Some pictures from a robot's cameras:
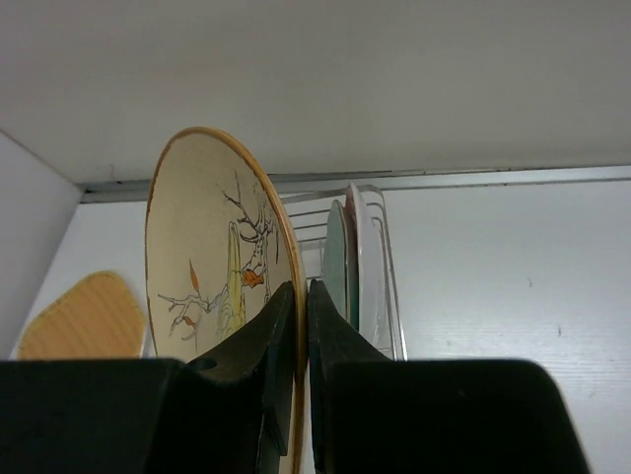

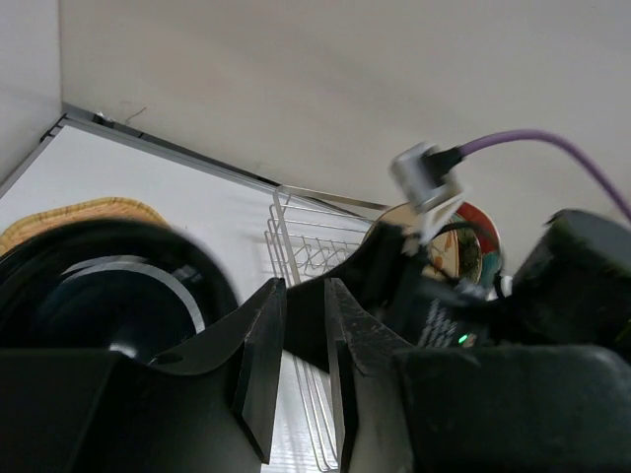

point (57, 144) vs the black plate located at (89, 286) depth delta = 38.9cm.
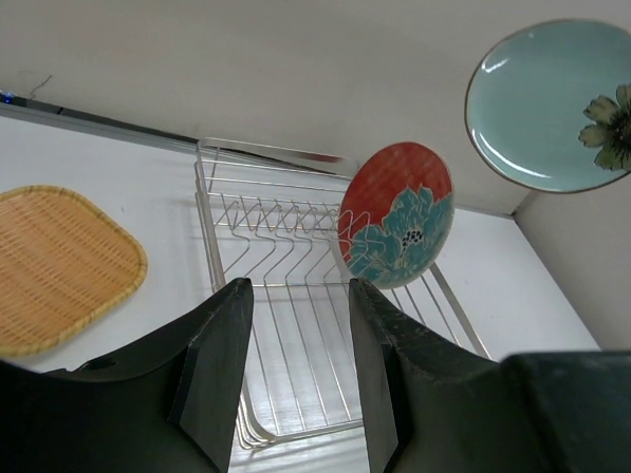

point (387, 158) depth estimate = 62.3cm.
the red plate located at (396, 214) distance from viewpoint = 58.9cm.
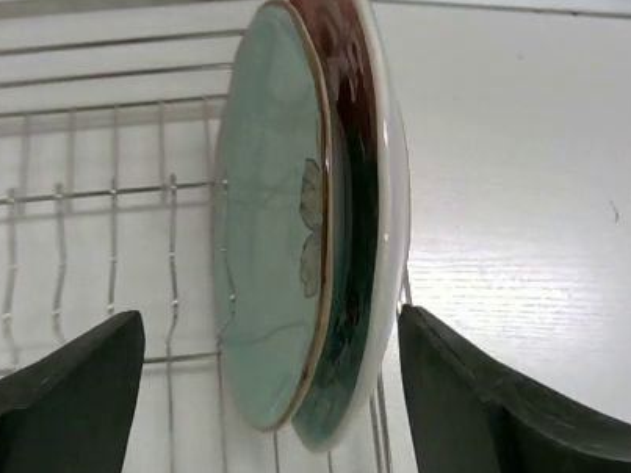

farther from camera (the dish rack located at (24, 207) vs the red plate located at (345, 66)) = The dish rack.
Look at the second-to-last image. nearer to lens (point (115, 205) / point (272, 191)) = Point (115, 205).
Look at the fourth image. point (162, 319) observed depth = 40.1cm.
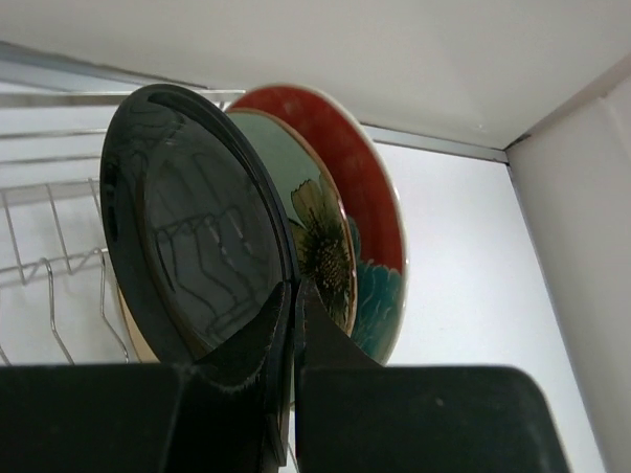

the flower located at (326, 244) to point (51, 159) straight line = 26.5cm.
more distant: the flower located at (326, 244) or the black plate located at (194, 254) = The flower.
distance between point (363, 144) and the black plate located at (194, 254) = 10.0cm.
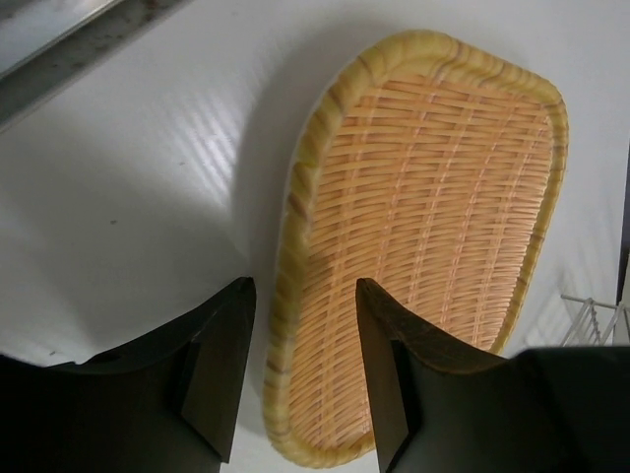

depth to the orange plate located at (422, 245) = 19.3cm.
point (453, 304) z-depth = 22.8cm.
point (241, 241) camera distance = 14.2cm.
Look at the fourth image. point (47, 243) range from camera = 41.6cm.
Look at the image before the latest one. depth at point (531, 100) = 59.3cm.
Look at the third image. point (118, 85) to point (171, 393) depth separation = 56.2cm.
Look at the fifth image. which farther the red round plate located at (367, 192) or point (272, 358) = The red round plate located at (367, 192).
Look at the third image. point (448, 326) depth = 64.7cm.
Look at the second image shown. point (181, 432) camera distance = 5.2cm.
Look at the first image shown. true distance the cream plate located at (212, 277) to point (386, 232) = 39.1cm.
